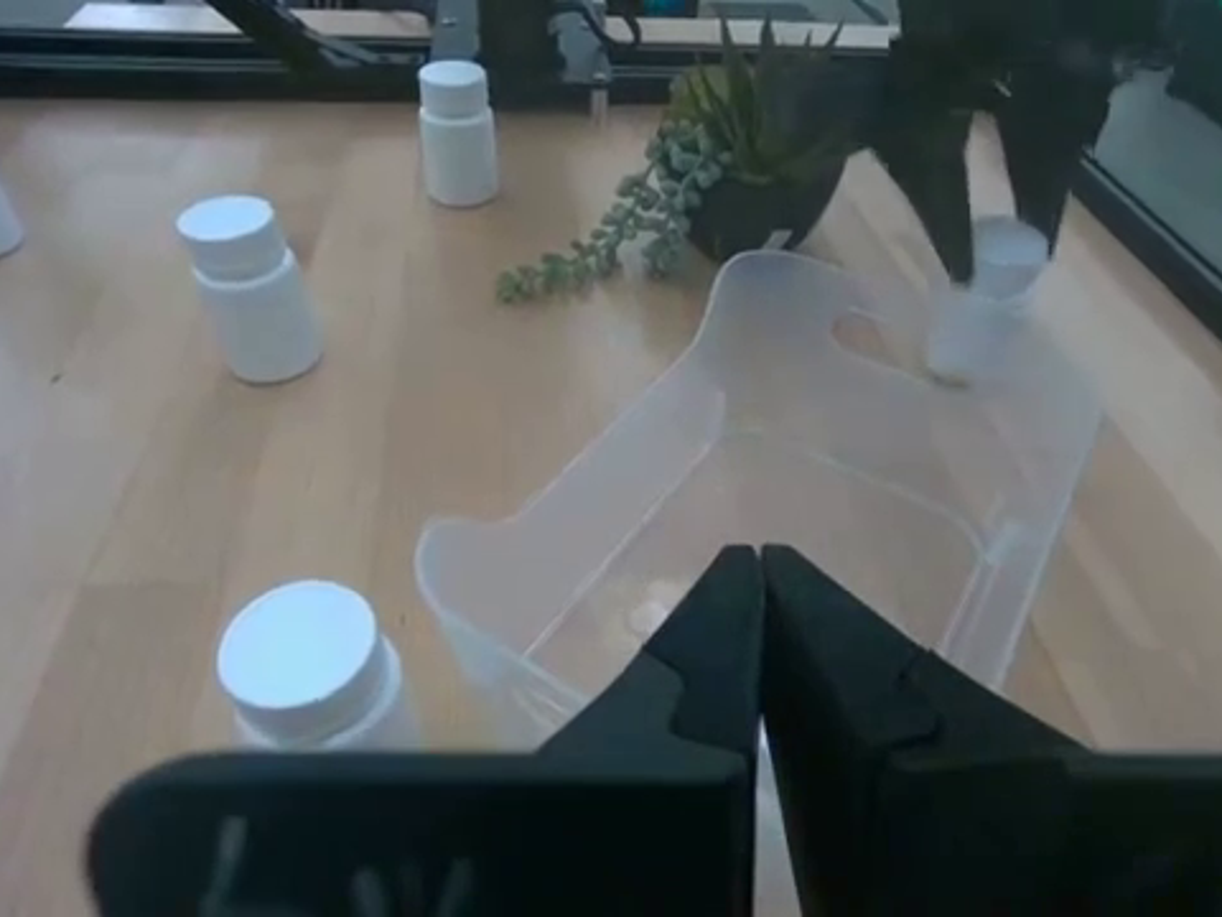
[request] How far does the camera sit from the cap at (304, 676)? Roughly is fine. Say it as you would aloud.
[reply] One hundred ninety-one millimetres
[request] what length is the bottle at (245, 268)
Roughly is fine. Say it as you would aloud.
[reply] Seventy-eight millimetres
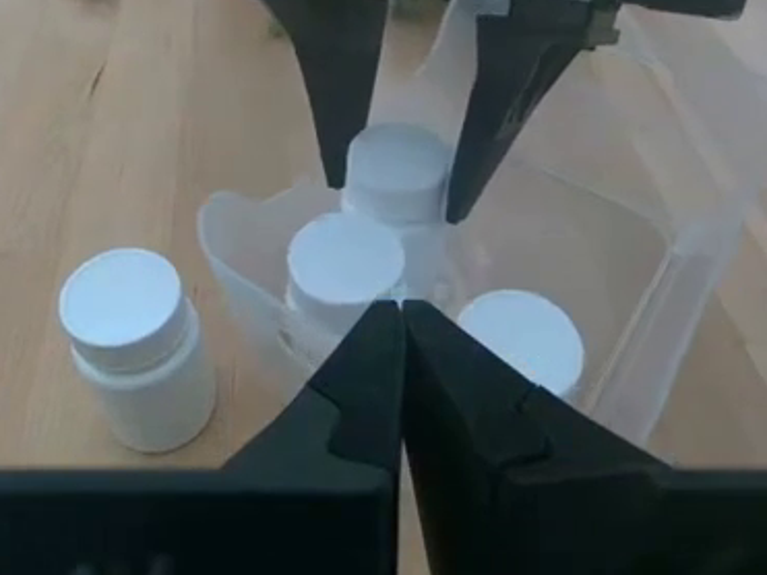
[request] How far does the camera sit from the cap at (513, 321)? Roughly is fine. Say it as you would aloud.
[reply] One hundred ninety millimetres
